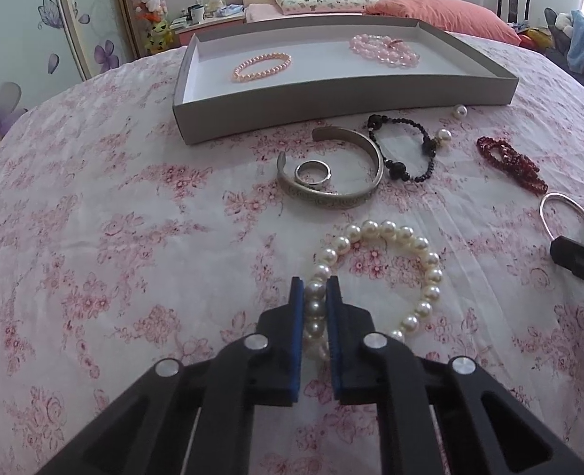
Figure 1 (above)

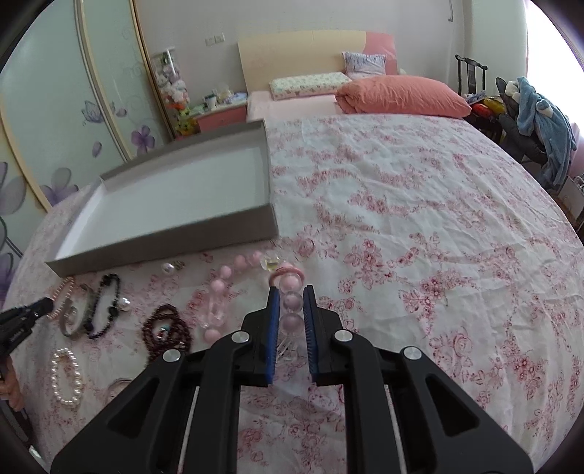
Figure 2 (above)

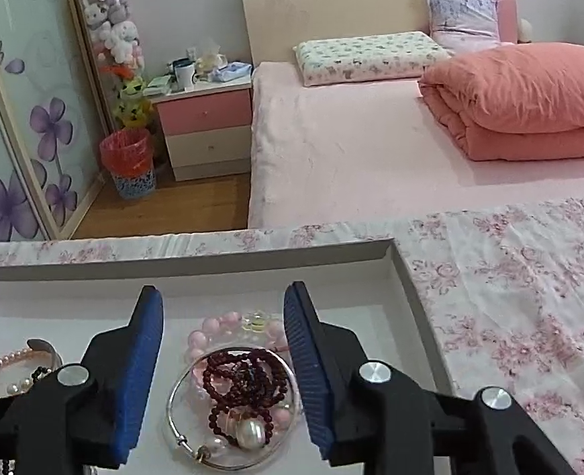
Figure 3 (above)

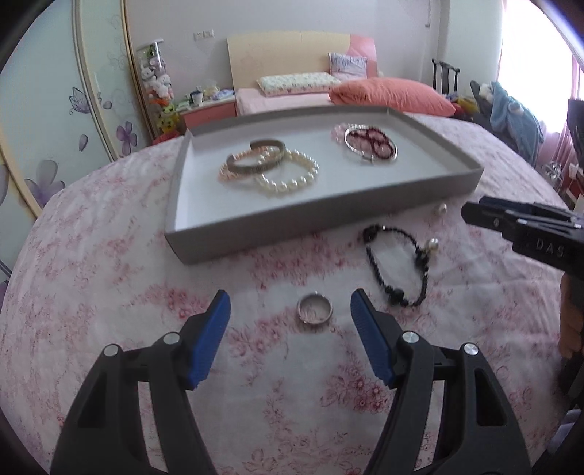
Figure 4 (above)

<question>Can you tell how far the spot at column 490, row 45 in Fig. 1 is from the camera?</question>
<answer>roughly 14.1 inches</answer>
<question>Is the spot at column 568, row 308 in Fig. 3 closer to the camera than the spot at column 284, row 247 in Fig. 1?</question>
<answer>no</answer>
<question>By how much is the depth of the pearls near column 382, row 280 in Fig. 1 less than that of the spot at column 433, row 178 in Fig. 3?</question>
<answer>33.5 inches</answer>
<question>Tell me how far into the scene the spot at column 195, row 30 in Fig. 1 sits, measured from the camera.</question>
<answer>roughly 56.2 inches</answer>
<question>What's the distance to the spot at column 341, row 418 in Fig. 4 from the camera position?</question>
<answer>roughly 3.4 inches</answer>
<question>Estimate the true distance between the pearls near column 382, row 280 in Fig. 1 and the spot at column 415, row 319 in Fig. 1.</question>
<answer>roughly 1.0 inches</answer>
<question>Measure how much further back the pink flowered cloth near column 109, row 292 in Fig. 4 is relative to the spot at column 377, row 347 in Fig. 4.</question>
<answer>roughly 2.7 inches</answer>
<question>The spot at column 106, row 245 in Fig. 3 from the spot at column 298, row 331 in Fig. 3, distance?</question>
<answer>roughly 11.5 inches</answer>
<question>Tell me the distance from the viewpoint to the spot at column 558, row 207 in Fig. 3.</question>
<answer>roughly 13.0 inches</answer>
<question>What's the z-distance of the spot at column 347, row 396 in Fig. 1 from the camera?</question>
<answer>roughly 2.5 inches</answer>
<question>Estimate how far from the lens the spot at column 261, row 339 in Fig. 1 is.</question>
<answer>roughly 3.0 inches</answer>
